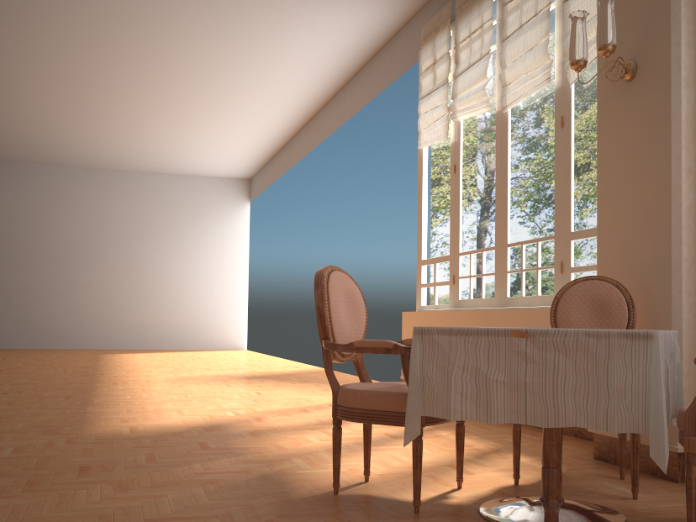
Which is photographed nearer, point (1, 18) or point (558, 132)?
point (558, 132)

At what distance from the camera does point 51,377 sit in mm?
8466

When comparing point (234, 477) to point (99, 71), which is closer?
point (234, 477)

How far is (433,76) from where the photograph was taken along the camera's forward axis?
23.7ft

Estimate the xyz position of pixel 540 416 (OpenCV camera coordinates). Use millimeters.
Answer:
(607, 490, 2347)

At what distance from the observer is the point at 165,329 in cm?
1665

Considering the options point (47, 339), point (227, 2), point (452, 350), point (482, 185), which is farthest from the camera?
point (47, 339)

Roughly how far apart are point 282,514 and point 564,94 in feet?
12.1

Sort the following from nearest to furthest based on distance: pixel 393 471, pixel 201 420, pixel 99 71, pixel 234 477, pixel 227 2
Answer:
pixel 234 477 < pixel 393 471 < pixel 201 420 < pixel 227 2 < pixel 99 71

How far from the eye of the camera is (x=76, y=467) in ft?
11.0

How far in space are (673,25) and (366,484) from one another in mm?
2497

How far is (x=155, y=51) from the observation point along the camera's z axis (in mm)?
9292

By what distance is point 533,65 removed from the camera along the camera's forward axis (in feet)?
17.9

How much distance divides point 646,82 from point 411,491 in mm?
2227

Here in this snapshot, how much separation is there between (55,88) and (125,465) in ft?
28.7

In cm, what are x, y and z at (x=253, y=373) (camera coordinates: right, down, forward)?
(-123, 146, 960)

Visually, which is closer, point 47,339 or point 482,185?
point 482,185

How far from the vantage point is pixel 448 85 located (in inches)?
271

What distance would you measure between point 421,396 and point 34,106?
35.9ft

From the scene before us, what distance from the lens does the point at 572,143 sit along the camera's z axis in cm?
508

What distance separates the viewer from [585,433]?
4522 millimetres

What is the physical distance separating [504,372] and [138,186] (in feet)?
50.4

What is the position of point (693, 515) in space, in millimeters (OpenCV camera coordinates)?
(1045, 772, 2260)
